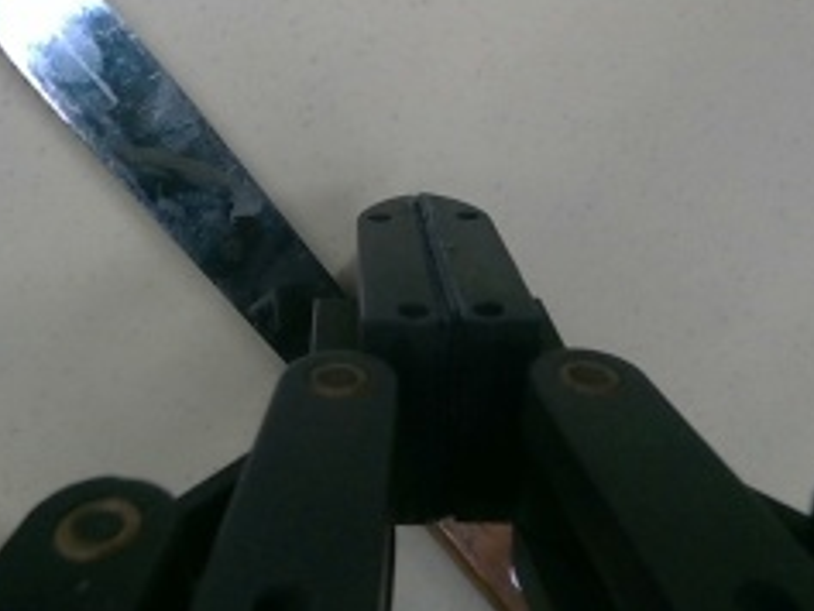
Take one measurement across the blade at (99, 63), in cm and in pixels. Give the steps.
Physical size: about 1.7 cm
Edges: (53, 104), (134, 35)
Apparent size = sqrt((134 - 53)^2 + (104 - 35)^2) = 106 px
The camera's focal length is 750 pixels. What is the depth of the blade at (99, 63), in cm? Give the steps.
Distance = focal length * physical size / apparent size = 750 * 1.7 / 106 = 12.0 cm
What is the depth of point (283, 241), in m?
0.112
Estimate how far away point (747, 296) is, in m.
0.143
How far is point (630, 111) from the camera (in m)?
0.138
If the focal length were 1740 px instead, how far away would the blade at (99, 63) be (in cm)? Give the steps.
Distance = focal length * physical size / apparent size = 1740 * 1.7 / 106 = 27.9 cm
